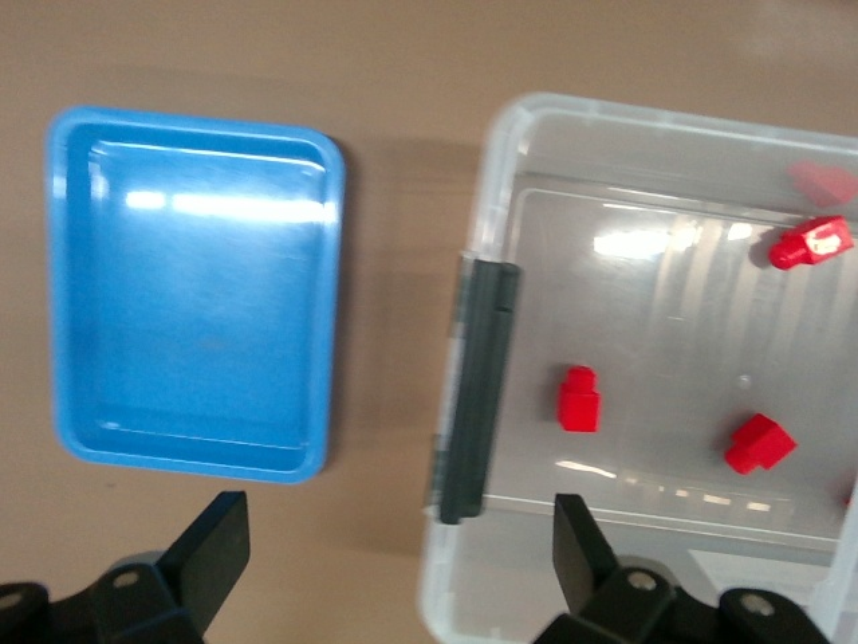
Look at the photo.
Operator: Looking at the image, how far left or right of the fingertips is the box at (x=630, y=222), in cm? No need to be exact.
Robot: 19 centimetres right
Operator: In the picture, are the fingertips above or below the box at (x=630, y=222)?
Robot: below
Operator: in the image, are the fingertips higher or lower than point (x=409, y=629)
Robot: higher
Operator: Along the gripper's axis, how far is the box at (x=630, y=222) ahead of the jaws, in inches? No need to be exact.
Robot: 13 inches
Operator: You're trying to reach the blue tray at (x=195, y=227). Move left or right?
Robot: left
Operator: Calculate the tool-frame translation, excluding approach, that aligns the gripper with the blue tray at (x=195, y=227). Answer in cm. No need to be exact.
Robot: 22 centimetres left and 13 centimetres up
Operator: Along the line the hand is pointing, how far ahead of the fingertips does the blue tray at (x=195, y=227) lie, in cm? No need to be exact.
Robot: 34 centimetres
